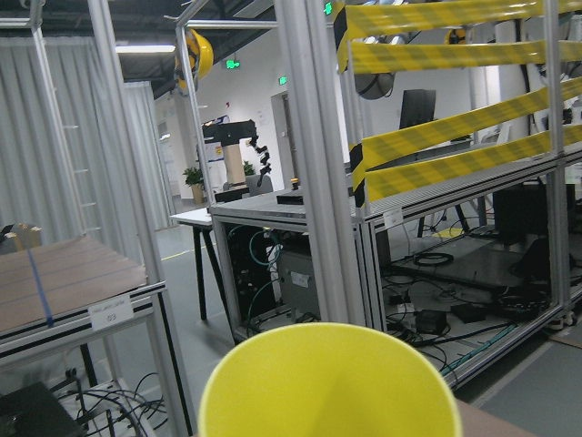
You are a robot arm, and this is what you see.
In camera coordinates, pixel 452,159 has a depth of 1.5 m.
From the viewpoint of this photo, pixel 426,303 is 2.2 m away.
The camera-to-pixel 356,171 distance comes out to 1.2 m.
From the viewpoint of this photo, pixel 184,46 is 2.1 m away.
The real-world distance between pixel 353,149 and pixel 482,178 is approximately 0.6 m.
